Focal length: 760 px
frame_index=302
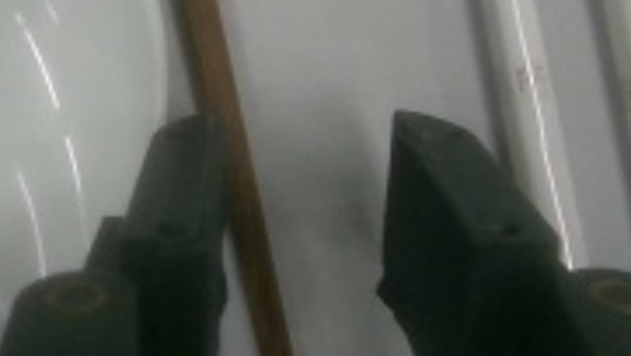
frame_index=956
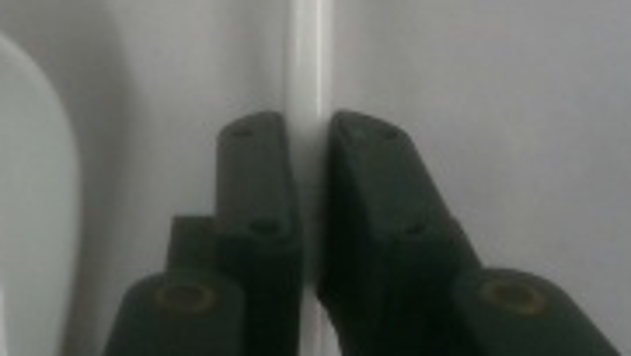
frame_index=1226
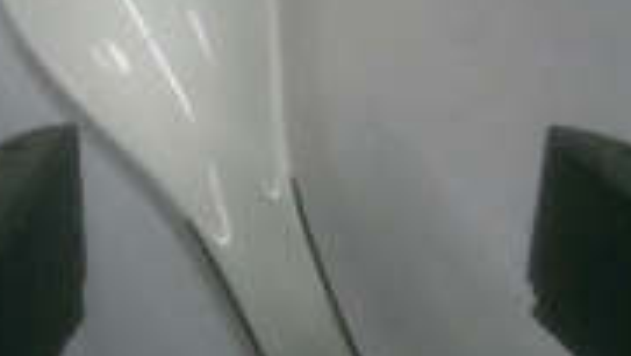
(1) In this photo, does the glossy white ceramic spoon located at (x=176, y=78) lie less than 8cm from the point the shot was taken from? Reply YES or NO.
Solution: NO
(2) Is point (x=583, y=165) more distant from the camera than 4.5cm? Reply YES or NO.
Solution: YES
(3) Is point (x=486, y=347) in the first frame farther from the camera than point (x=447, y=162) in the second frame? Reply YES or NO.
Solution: NO
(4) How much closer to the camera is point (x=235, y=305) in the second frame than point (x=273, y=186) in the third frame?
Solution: 6.6cm
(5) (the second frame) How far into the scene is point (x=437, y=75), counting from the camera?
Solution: Approx. 13.1cm
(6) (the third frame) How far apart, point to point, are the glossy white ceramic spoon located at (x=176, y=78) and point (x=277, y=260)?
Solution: Approx. 3.6cm
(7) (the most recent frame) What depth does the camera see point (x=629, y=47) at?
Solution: Approx. 14.0cm
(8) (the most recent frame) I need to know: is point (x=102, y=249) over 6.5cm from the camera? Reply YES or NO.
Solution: YES
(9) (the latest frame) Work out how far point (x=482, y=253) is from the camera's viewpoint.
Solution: Approx. 13.8cm
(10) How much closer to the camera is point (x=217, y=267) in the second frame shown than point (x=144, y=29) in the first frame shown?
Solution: 2.5cm
